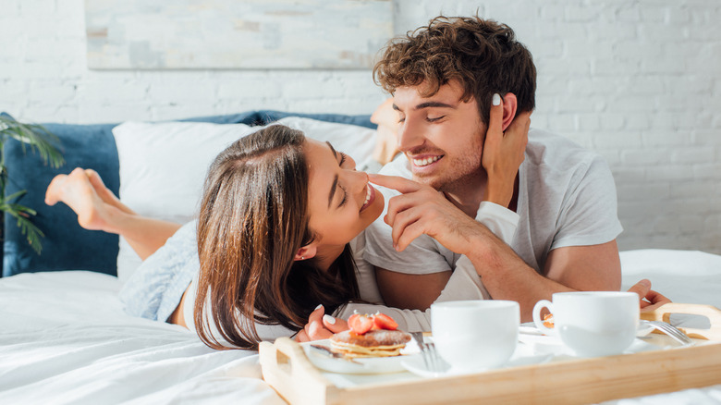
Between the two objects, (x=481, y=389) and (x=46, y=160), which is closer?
(x=481, y=389)

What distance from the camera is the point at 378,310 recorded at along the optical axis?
1.21 meters

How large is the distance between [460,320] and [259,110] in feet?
6.93

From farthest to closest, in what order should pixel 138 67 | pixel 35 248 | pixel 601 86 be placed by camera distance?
pixel 601 86
pixel 138 67
pixel 35 248

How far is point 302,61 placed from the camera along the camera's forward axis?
8.94ft

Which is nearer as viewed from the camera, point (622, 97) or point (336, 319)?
point (336, 319)

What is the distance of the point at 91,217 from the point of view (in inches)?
76.7

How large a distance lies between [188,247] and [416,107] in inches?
28.9

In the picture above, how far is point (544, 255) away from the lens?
1.50m

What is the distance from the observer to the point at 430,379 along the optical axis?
0.65 m

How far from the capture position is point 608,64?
3.08 meters

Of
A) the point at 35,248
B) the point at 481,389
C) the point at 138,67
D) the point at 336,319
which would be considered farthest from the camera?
the point at 138,67

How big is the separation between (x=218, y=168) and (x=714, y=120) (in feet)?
9.57

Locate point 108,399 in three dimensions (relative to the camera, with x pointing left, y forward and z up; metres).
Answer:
(0.34, 0.80, -0.26)

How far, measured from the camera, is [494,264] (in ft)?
4.17

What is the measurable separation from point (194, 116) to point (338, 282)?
151 centimetres

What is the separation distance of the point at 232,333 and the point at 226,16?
1877 millimetres

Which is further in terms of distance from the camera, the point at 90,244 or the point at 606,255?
the point at 90,244

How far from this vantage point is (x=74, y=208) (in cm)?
204

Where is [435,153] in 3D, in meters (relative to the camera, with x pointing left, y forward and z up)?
(-0.19, 1.51, 0.12)

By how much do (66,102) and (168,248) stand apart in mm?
1268

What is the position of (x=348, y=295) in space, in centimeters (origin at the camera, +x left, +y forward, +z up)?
(3, 141, -22)

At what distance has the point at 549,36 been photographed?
3.03 m
